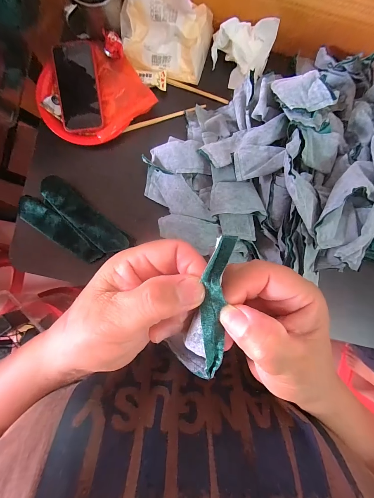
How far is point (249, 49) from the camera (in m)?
0.38
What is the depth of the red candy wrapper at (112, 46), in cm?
37.8
